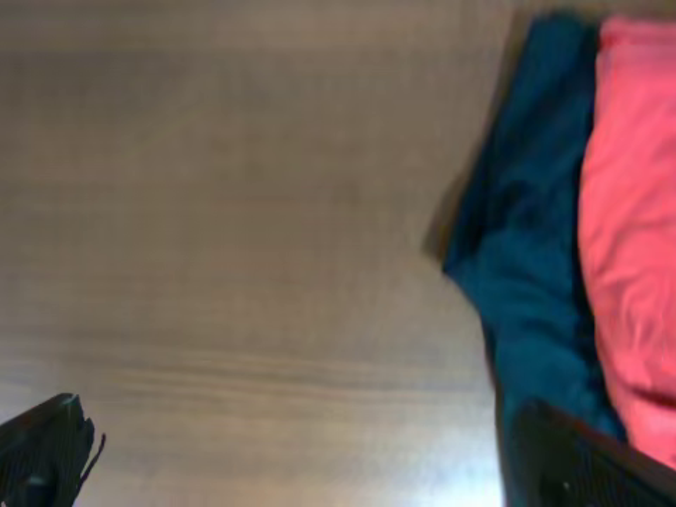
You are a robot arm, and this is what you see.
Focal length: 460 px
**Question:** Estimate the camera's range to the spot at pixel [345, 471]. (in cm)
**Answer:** Approximately 33.8 cm.

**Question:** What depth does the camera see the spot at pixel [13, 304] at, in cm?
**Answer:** I'd estimate 33.8 cm.

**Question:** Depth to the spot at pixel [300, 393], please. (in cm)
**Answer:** Estimated at 34.1 cm.

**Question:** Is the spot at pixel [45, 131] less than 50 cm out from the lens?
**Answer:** yes

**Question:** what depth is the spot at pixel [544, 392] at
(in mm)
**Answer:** Maybe 330 mm.

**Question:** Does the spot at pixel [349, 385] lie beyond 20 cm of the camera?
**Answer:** yes

